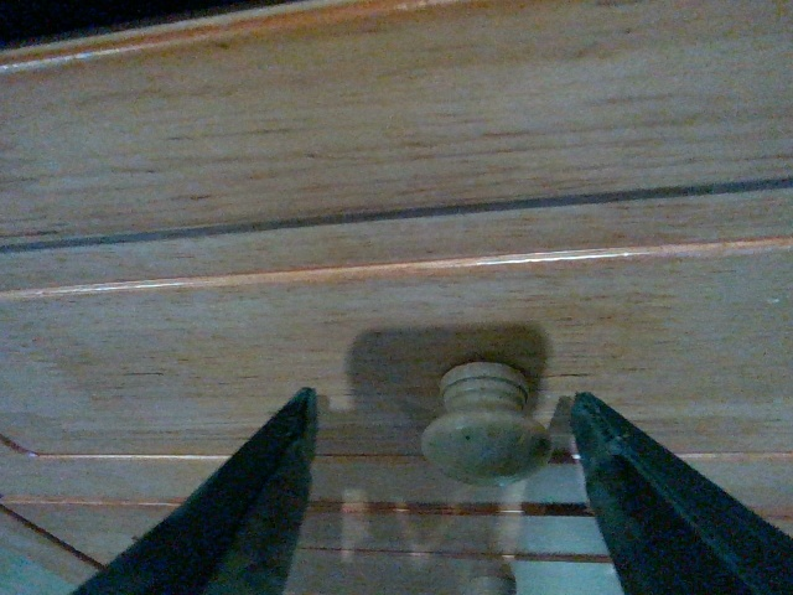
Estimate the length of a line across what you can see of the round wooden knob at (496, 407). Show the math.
Actual size ≈ 2.4 cm
Endpoints: (474, 483), (510, 364)
Apparent size = √((510 - 474)² + (483 - 364)²) = 124 px
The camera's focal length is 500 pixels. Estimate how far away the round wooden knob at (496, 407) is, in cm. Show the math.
Depth = focal length × actual size / apparent size = 500 × 2.4 / 124 = 9.7 cm
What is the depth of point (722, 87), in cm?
5.9
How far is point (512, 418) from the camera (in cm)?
8.9
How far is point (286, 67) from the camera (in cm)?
6.2
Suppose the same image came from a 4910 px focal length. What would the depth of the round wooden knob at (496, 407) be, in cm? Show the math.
Depth = focal length × actual size / apparent size = 4910 × 2.4 / 124 = 95.0 cm
